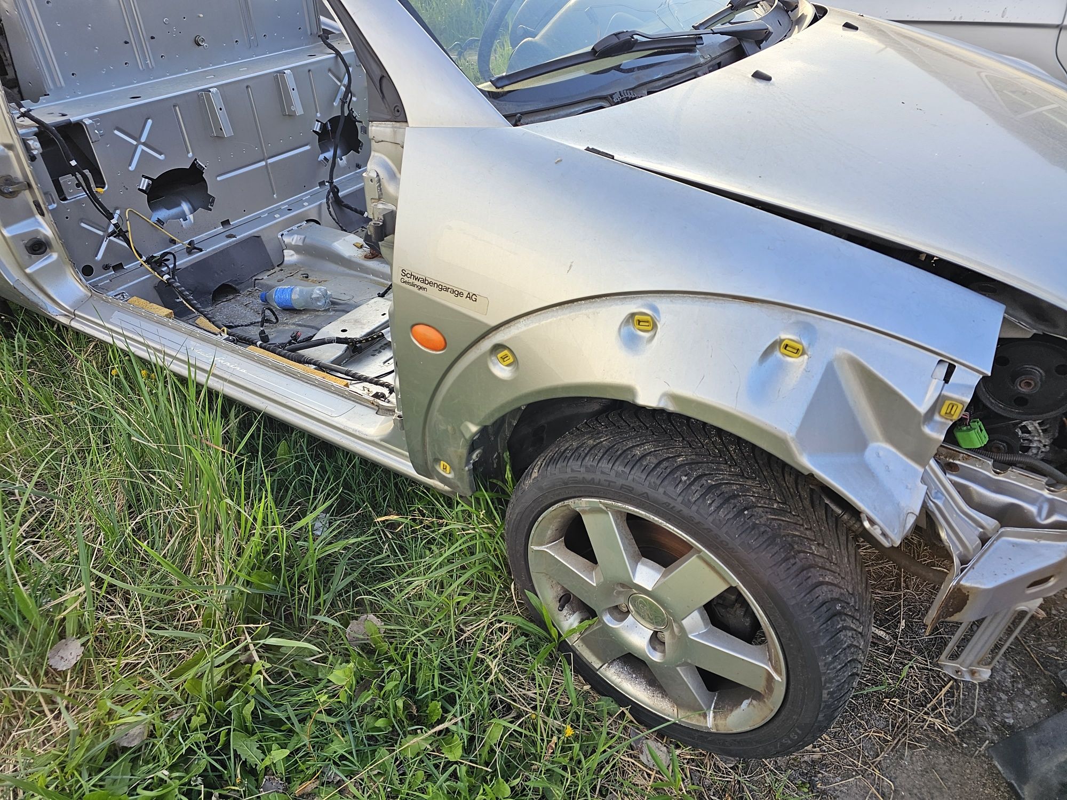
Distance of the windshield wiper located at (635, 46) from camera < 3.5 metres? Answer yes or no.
Yes

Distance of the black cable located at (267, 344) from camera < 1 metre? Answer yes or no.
No

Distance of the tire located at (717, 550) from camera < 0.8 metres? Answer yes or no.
No

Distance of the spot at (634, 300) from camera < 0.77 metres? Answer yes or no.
No

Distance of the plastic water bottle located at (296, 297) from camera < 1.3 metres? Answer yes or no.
No

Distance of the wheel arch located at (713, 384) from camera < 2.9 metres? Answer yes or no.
Yes

